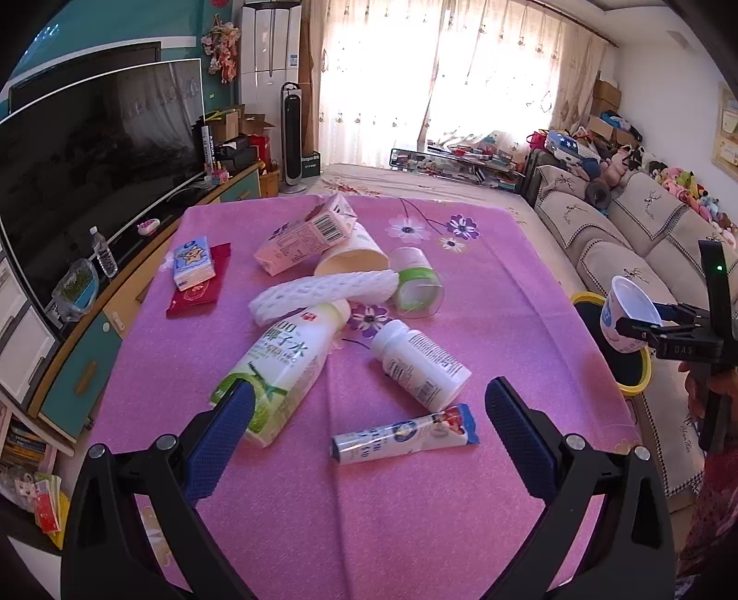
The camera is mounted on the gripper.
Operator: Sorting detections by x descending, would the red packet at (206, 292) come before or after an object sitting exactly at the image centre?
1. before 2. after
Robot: 2. after
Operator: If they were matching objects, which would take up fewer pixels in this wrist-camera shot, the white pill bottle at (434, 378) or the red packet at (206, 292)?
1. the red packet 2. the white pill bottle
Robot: 1. the red packet
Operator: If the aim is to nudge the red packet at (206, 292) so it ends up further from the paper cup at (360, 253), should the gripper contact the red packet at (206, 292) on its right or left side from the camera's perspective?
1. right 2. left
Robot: 1. right
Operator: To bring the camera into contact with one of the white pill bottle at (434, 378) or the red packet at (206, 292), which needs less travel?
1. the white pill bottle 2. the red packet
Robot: 1. the white pill bottle
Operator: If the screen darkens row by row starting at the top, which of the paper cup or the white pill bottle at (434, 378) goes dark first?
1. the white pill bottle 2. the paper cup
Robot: 2. the paper cup
